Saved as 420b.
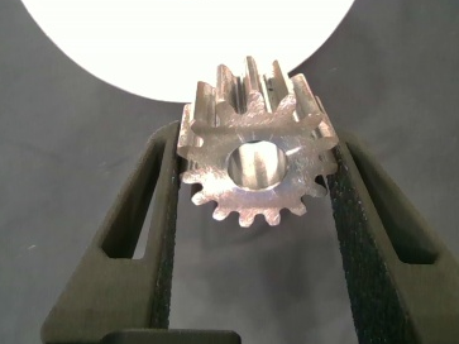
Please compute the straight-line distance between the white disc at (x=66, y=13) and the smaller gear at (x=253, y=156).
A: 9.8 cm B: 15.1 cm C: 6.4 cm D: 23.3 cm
A
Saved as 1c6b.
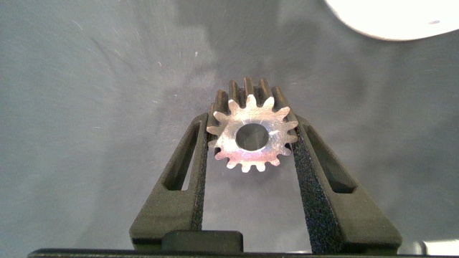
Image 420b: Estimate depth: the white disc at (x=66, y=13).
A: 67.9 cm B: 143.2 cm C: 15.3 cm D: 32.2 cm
C
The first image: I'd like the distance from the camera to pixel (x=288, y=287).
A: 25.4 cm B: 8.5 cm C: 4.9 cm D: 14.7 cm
A
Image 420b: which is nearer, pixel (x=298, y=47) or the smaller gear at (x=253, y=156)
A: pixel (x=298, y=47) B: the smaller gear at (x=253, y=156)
B
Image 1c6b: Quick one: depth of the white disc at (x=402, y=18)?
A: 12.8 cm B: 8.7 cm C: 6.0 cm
A
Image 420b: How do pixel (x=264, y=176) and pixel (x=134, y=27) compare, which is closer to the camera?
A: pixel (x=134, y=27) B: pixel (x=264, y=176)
B
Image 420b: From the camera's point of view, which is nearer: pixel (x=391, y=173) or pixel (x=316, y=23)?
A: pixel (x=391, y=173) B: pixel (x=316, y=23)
B
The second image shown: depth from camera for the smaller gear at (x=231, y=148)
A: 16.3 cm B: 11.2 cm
B
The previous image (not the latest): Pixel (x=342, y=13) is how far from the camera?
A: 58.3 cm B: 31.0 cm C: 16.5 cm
C
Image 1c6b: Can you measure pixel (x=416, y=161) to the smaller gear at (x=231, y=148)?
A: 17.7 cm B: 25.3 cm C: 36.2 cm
A
